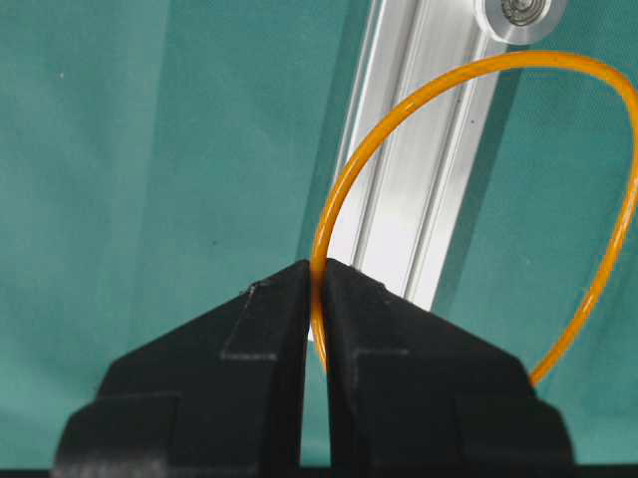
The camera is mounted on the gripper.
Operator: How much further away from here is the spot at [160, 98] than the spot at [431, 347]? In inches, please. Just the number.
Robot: 8.6
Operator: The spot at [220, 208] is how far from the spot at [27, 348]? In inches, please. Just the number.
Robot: 5.3
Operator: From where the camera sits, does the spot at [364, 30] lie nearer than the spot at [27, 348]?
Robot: Yes
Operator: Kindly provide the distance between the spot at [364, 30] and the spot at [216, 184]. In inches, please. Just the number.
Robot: 4.1
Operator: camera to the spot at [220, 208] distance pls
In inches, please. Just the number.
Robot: 13.2
